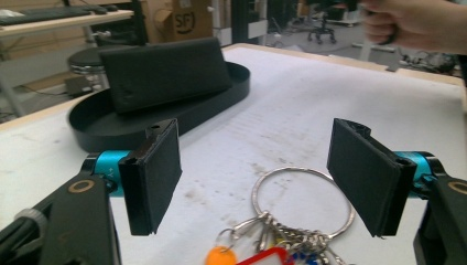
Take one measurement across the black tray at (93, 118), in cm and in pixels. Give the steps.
Real size ≈ 25.4 cm
Edge pixels: (73, 129), (248, 91)
Size in pixels = sqrt((248 - 73)^2 + (129 - 91)^2) = 179 px
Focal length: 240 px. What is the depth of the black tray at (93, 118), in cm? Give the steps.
Distance = focal length * real size / size in pixels = 240 * 25.4 / 179 = 34.1 cm
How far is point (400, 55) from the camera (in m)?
2.707
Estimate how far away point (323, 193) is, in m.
0.222
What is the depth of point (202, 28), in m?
2.643
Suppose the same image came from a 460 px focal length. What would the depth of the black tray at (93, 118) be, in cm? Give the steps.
Distance = focal length * real size / size in pixels = 460 * 25.4 / 179 = 65.3 cm
